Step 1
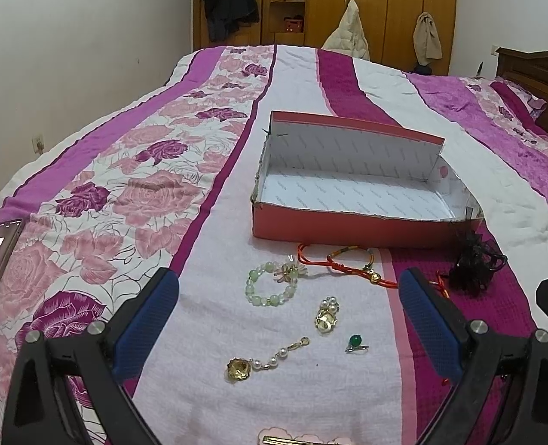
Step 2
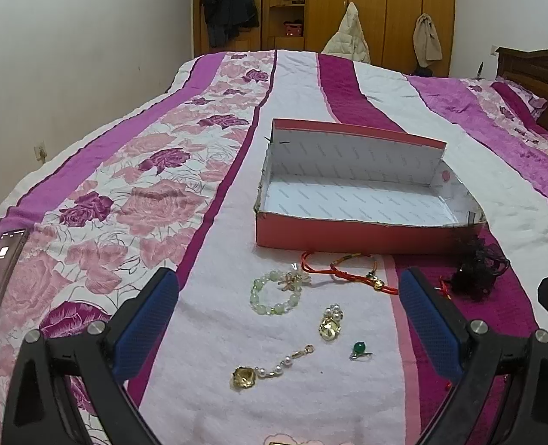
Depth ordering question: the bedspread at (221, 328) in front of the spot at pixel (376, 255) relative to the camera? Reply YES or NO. YES.
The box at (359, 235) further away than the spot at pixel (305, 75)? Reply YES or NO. NO.
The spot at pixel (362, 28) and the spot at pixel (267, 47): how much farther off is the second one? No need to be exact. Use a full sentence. The additional distance from the camera to the spot at pixel (267, 47), beyond the spot at pixel (362, 28), is 623 mm.
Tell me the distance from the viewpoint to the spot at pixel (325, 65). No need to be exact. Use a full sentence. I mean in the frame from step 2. The z-distance from the camera to the spot at pixel (325, 65) is 1063 mm.
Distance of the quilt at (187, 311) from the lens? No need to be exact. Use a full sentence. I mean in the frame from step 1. The depth at the quilt at (187, 311) is 207 mm.
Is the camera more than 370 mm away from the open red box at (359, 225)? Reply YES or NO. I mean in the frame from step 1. NO.
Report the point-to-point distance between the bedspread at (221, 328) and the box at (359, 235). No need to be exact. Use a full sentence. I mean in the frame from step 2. The vector from the bedspread at (221, 328) to the box at (359, 235) has a length of 156 mm.
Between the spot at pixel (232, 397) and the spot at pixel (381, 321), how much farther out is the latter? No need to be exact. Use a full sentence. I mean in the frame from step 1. From the camera, the spot at pixel (381, 321) is more distant than the spot at pixel (232, 397) by 47 mm.
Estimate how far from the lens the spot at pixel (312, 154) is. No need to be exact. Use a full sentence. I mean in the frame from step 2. Seen from the camera, the spot at pixel (312, 154) lies at a depth of 380 mm.
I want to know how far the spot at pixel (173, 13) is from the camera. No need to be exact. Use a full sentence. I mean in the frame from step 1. The depth at the spot at pixel (173, 13) is 2008 mm.
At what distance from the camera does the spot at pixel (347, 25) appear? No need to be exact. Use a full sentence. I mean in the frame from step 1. From the lens, the spot at pixel (347, 25) is about 1855 mm away.
